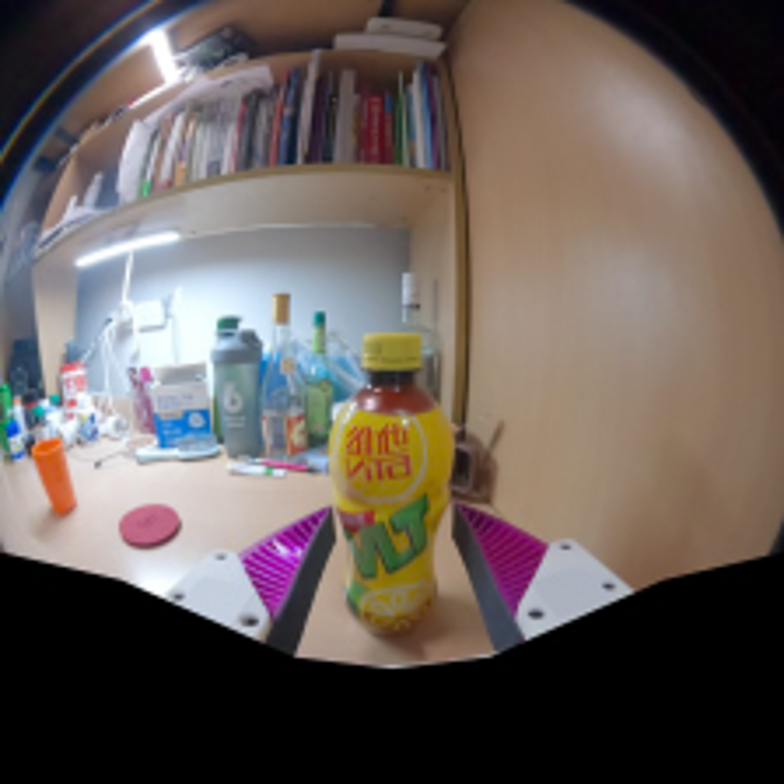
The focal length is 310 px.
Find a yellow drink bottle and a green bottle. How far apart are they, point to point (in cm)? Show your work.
Yellow drink bottle: at (390, 446), depth ≈ 13.7 cm
Green bottle: at (320, 393), depth ≈ 52.2 cm
Difference in the image plane ≈ 12.8 cm
Depth difference = 52.2 − 13.7 = 38.5 cm
Straight-line distance = √(difference in the image plane² + depth difference²) = √(12.8² + 38.5²) = 40.6 cm
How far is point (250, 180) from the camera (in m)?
0.332
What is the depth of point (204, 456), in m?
0.461
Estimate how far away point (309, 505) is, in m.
0.359
